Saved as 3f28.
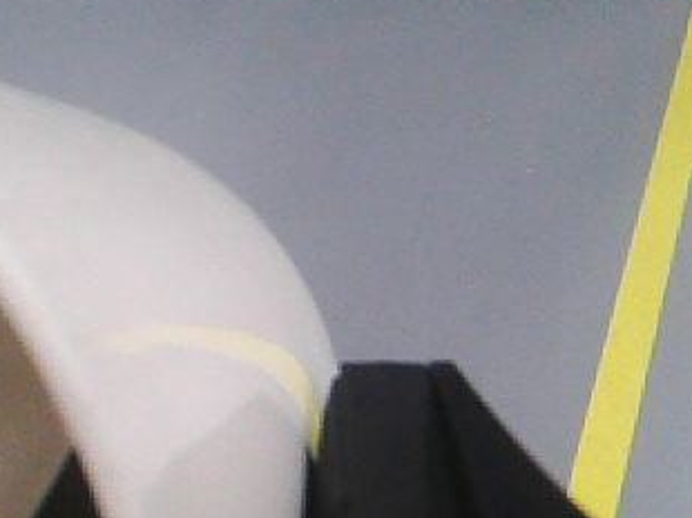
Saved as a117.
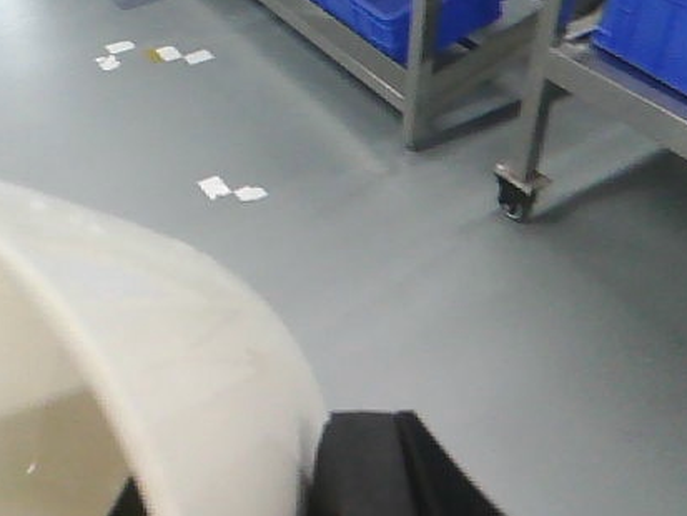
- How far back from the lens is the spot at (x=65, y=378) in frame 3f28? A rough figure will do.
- 8 cm
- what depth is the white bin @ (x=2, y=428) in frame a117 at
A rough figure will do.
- 17 cm
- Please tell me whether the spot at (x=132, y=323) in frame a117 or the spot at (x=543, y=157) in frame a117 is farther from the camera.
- the spot at (x=543, y=157) in frame a117
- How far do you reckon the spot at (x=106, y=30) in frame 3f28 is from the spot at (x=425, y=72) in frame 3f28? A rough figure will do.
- 50 cm
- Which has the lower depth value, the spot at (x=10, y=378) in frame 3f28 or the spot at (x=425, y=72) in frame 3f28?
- the spot at (x=10, y=378) in frame 3f28
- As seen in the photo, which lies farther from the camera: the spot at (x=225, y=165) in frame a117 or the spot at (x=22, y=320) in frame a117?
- the spot at (x=225, y=165) in frame a117
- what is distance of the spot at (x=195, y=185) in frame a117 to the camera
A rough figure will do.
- 167 cm
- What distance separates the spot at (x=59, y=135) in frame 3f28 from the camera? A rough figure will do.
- 12 cm
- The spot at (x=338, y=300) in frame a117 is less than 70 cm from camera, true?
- nope
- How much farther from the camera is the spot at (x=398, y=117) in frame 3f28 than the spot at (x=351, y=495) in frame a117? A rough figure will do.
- 147 cm
